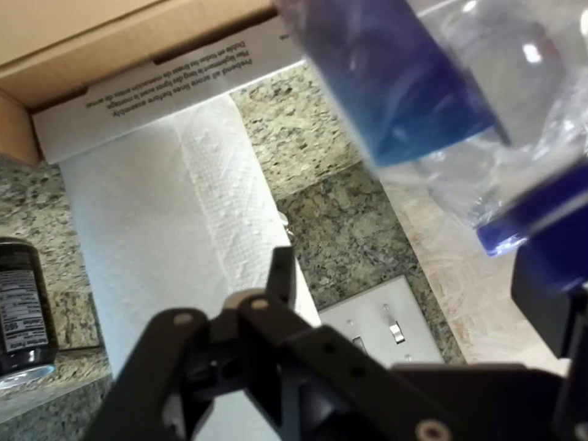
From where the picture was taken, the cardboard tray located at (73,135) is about 0.27m away.
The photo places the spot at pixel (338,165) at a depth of 0.54m.
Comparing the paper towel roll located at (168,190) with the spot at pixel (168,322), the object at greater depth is the paper towel roll located at (168,190).
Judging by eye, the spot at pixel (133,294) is 0.26m from the camera.
